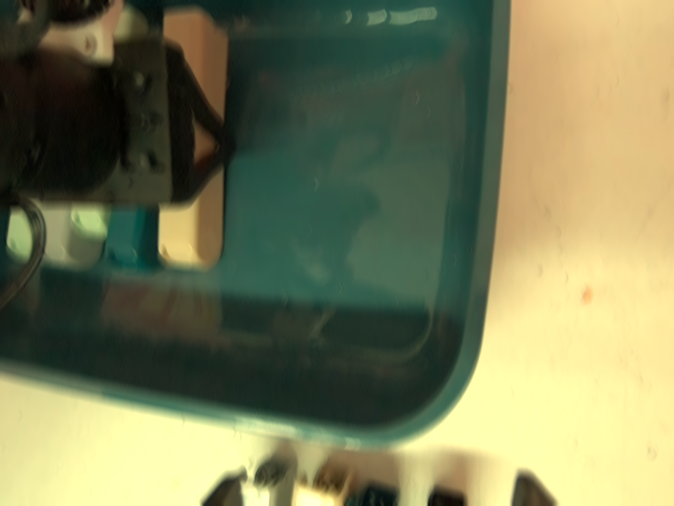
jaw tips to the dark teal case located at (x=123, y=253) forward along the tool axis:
0.181 m
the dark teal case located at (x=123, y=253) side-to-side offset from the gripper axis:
left: 0.165 m
